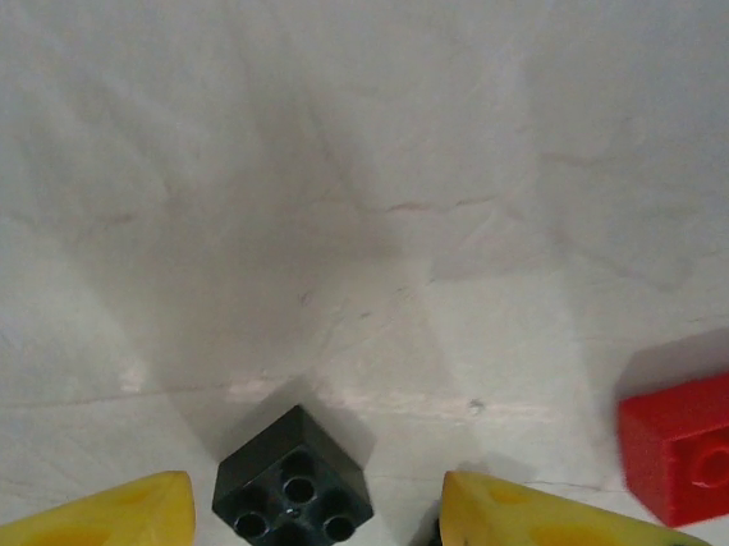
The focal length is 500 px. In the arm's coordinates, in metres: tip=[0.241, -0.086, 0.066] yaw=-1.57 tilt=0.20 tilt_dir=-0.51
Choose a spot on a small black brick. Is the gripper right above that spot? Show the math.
Small black brick: pixel (289, 491)
Spot straight below the gripper: (297, 385)
Error right in the image ≈ -0.004 m
Error up in the image ≈ -0.020 m
Image right, in the arm's axes = (cos(yaw), sin(yaw)) = (cos(-1.57), sin(-1.57)) = (0.001, -1.000)
Image up, in the arm's axes = (-sin(yaw), cos(yaw)) = (1.000, 0.001)
Move = error right · image right + error up · image up = -0.004 · (0.001, -1.000) + (-0.020) · (1.000, 0.001) = (-0.020, 0.004) m
Goal = tip + move = (0.241, -0.086) + (-0.020, 0.004) = (0.221, -0.082) m
Length of the move = √((-0.020)² + 0.004²) = 0.02040 m
Lined up (within 0.02 m)? 0.02040 ≥ 0.02, so no
